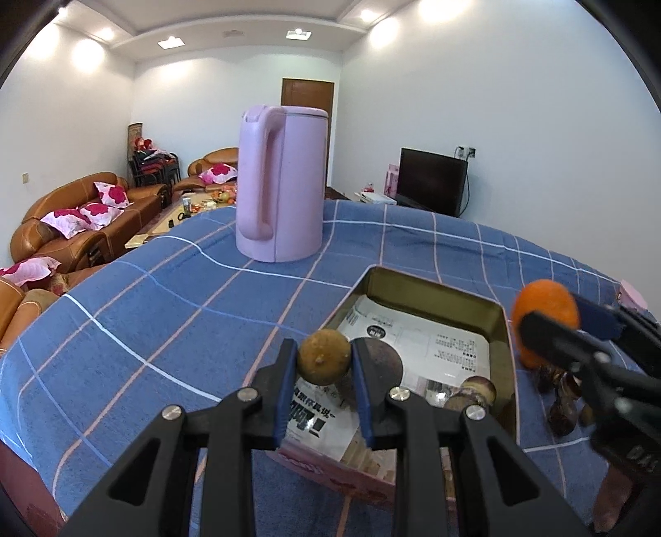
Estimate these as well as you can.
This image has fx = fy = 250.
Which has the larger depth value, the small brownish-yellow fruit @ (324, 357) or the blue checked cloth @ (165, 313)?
the blue checked cloth
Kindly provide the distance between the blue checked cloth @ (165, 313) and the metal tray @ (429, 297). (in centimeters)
27.6 cm
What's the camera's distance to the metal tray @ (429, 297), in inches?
9.8 in
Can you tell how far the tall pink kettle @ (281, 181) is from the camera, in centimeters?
29.6 cm
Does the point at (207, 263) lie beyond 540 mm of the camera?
no
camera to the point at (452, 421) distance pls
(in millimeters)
66 mm
